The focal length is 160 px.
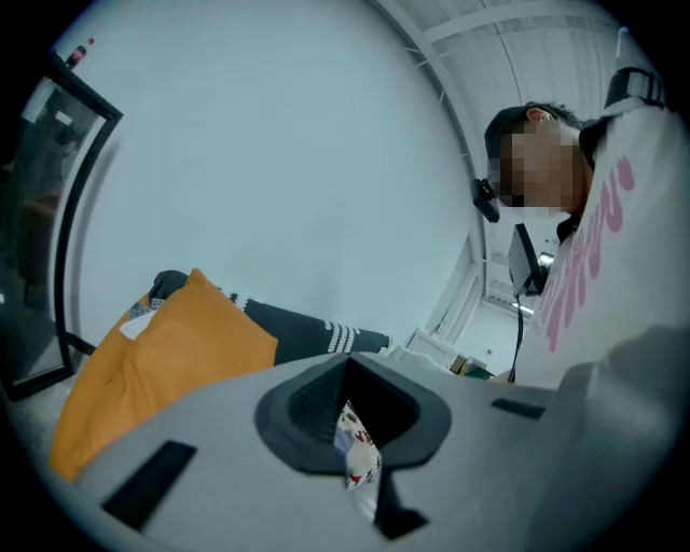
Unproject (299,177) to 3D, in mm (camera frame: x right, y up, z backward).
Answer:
(-178, 386, -576)

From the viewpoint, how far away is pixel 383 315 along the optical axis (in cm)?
114.4

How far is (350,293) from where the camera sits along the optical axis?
2.977 ft

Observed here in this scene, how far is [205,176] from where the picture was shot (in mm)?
387

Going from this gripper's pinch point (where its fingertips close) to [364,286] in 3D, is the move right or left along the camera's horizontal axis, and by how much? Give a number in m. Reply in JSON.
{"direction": "right", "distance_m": 0.115}

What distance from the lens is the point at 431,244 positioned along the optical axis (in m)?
1.24

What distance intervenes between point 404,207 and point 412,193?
0.12 meters

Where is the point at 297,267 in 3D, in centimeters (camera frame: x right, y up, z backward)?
(-20.4, 3.0, -68.9)

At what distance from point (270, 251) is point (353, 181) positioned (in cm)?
49.7

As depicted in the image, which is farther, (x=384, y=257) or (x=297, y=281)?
(x=384, y=257)

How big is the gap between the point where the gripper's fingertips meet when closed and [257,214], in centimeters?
60.2

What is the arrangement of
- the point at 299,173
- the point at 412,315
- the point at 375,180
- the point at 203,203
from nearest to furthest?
1. the point at 203,203
2. the point at 299,173
3. the point at 375,180
4. the point at 412,315

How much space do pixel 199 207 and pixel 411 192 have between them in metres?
1.11

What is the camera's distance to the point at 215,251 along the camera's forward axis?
483 mm

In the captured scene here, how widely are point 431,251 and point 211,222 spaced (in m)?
1.44

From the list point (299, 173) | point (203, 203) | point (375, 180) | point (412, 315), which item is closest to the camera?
point (203, 203)

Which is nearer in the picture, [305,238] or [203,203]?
[203,203]

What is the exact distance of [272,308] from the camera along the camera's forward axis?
0.65 metres

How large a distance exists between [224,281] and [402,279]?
1.07 meters

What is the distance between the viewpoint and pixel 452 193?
48.86 inches

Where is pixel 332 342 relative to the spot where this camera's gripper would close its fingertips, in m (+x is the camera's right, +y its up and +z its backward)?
(-0.071, -0.315, -0.736)

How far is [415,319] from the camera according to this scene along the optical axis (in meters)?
1.46

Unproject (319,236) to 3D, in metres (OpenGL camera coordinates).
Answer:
(-0.109, 0.169, -0.706)

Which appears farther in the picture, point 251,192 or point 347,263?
point 347,263

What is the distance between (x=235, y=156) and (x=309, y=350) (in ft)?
2.88

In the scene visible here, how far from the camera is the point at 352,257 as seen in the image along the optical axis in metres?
0.84

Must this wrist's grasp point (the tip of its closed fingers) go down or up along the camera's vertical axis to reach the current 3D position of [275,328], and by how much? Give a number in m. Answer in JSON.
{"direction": "down", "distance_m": 0.175}
